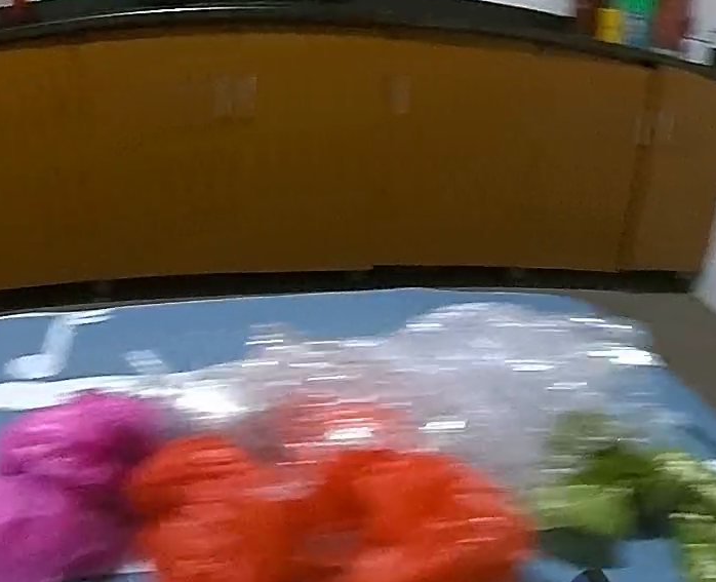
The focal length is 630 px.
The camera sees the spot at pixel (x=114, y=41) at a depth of 137 cm.
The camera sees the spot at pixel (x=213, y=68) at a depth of 145 cm.
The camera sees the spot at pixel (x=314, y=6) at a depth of 144 cm.
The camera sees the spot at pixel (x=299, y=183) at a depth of 161 cm.
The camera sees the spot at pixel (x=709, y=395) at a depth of 140 cm.
